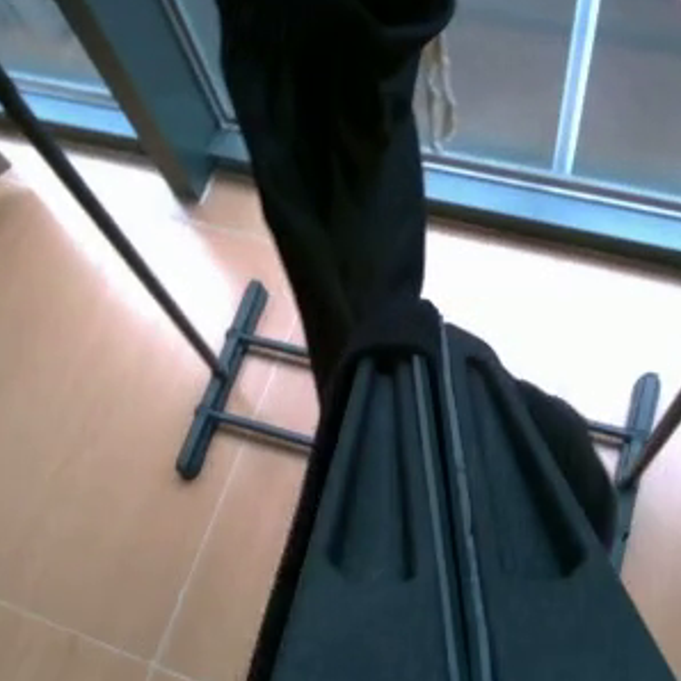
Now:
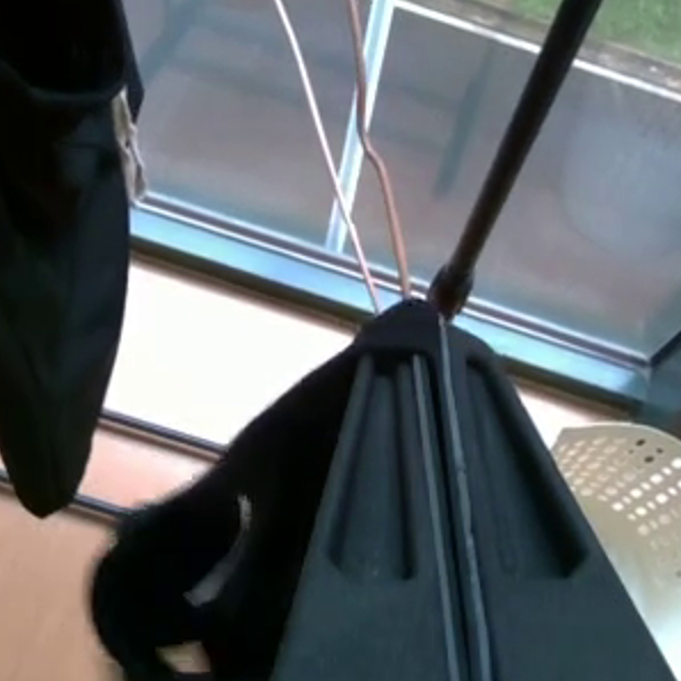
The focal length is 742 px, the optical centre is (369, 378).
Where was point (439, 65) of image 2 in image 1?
out of view
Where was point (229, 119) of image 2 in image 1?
[481, 52]
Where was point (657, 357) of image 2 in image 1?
out of view
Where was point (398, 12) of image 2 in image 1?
out of view
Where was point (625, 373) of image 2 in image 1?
out of view
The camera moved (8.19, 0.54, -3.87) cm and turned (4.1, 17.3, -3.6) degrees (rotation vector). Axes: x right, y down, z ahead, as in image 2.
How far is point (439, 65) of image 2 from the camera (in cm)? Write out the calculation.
In image 1: out of view, so can't triangulate
Depth ≈ 106.2 cm
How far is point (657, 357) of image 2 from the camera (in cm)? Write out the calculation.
In image 1: out of view, so can't triangulate
Depth ≈ 151.0 cm
